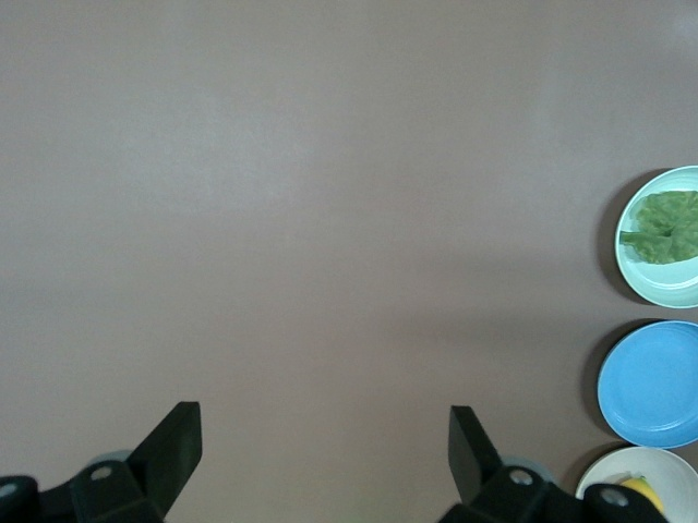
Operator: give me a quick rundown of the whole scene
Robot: A mostly empty greyish-beige surface seen from above, with three dishes along the right edge. The pale green one holds a leafy green, the blue one is empty, and the white one has something yellow in it. Two black gripper fingers stick in from the bottom.
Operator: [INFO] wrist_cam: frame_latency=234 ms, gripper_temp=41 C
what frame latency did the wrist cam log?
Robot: 234 ms
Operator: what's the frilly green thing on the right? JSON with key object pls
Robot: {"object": "lettuce leaf"}
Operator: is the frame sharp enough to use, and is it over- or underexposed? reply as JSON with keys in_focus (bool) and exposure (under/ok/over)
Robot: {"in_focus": true, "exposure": "ok"}
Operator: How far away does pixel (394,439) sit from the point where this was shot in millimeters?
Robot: Roughly 655 millimetres
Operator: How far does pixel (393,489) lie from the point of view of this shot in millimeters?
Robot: Roughly 667 millimetres
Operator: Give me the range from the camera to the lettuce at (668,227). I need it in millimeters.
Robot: Roughly 588 millimetres
